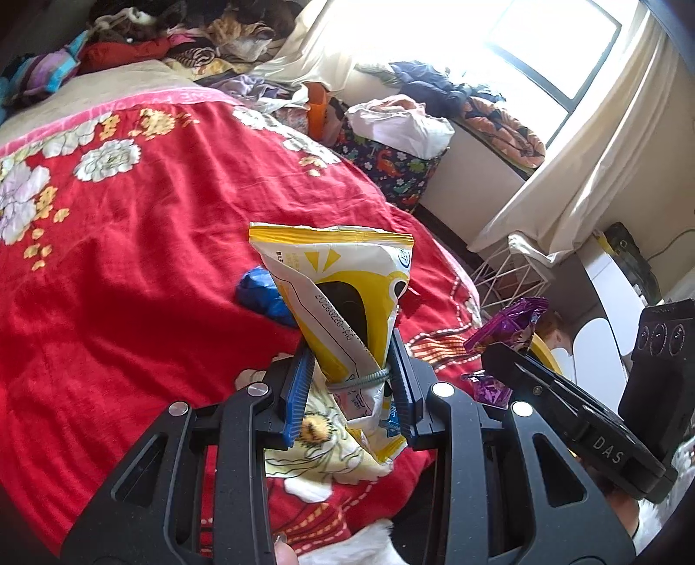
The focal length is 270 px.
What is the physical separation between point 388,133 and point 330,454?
1.13 m

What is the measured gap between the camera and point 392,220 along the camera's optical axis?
0.39 metres

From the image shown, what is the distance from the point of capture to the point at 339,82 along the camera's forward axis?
4.364 feet

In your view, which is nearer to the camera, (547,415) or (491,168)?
(547,415)

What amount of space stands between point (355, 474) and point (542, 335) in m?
1.33

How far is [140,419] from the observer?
4.48 inches

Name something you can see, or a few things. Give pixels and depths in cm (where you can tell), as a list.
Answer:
- white wire rack (508, 278)
- red floral blanket (130, 270): 15.6 cm

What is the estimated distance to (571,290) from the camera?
1.13m

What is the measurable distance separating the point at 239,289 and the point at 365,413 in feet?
0.43

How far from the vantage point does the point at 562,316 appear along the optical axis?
1203mm

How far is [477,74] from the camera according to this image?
1.43m

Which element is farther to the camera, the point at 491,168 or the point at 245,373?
the point at 491,168

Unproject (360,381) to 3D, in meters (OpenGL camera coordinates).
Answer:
(0.005, -0.041, -0.098)

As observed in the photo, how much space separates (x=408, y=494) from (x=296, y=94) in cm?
152.0

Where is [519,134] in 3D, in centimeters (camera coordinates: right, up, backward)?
(92.6, 76.9, -106.8)

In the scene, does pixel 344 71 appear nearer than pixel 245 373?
No

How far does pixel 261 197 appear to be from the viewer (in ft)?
0.96

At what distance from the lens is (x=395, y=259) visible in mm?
105
